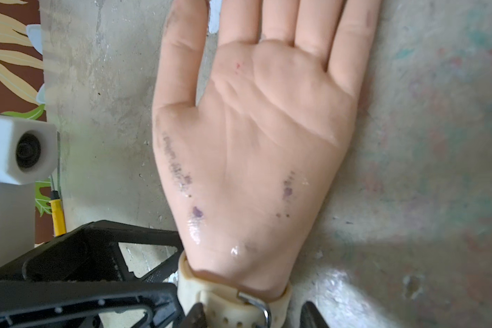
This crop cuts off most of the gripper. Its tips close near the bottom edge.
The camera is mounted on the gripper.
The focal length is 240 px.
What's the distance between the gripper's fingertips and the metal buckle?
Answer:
0.007 m
